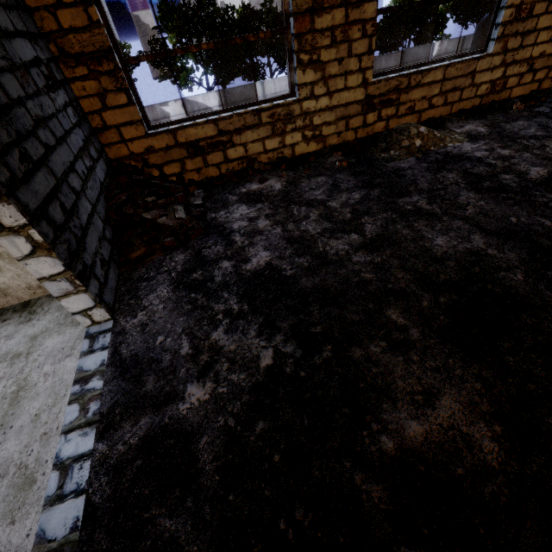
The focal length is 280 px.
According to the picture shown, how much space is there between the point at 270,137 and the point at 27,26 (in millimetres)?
3731

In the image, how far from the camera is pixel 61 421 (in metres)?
2.41

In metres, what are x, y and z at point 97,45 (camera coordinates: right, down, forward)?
(-2.63, -3.41, 4.08)

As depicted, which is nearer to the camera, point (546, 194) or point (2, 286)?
point (2, 286)

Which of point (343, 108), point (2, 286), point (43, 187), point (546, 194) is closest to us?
point (43, 187)

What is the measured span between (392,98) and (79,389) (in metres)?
7.34

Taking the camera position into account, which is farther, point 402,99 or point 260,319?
point 402,99

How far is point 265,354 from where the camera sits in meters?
2.60

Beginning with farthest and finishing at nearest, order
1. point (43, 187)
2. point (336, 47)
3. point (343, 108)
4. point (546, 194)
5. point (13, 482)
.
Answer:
point (343, 108), point (336, 47), point (546, 194), point (43, 187), point (13, 482)

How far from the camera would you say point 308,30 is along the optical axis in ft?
15.6

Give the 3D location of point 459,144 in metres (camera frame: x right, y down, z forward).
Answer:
(3.55, -2.54, 5.34)

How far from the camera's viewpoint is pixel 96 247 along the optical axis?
3.36m

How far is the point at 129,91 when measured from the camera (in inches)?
178

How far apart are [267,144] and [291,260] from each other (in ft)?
11.0

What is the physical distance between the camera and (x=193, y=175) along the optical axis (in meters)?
5.66

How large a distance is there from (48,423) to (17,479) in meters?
0.40

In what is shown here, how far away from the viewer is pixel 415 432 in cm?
198

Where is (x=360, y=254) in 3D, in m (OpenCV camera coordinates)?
(1.05, -0.26, 3.43)

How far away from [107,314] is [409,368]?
315 centimetres

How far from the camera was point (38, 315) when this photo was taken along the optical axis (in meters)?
3.45

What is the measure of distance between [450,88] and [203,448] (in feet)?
26.9

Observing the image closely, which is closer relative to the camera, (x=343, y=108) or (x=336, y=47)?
(x=336, y=47)

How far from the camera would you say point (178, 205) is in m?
4.62
